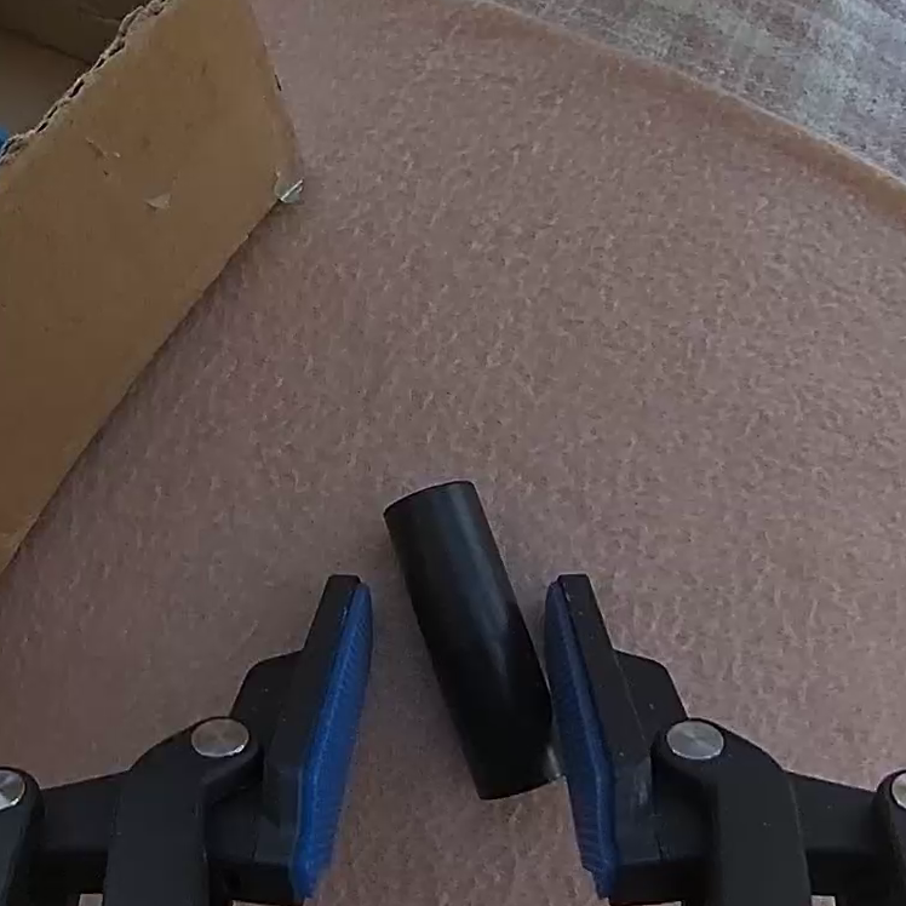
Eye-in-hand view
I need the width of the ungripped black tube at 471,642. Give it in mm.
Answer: Close to 17 mm.
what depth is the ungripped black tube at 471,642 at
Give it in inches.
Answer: It's about 4.5 in away.
